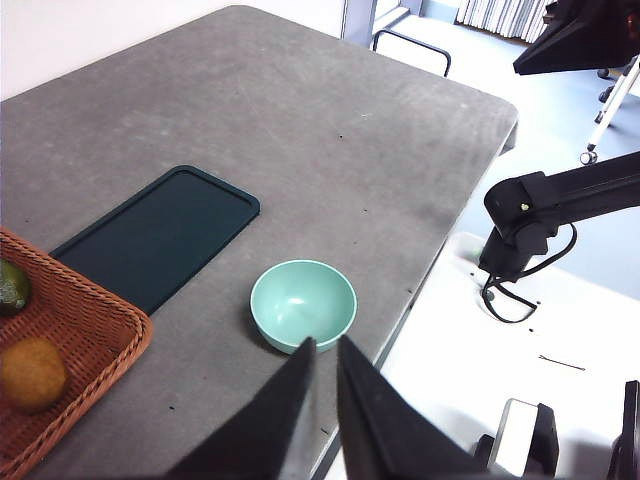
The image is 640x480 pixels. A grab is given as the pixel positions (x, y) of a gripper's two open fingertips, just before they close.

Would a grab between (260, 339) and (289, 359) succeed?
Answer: No

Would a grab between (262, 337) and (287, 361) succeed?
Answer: No

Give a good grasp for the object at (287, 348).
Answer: [[265, 364], [283, 335]]

